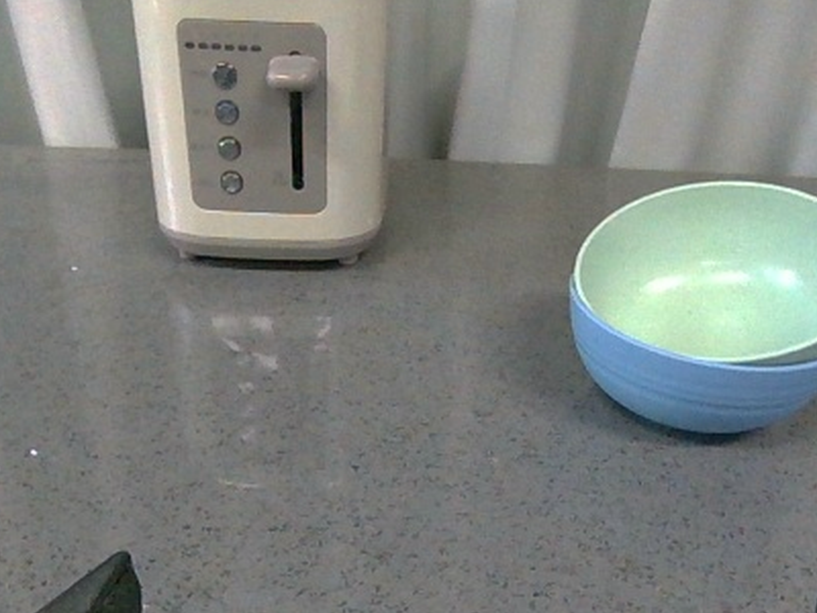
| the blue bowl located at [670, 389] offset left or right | 11cm right |
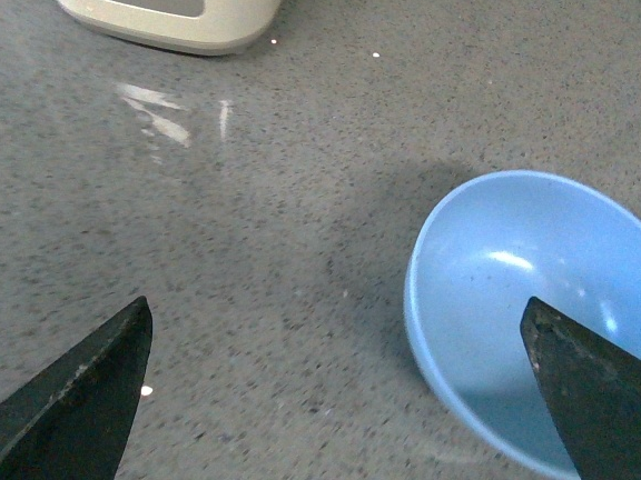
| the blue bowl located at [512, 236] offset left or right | 11cm right |
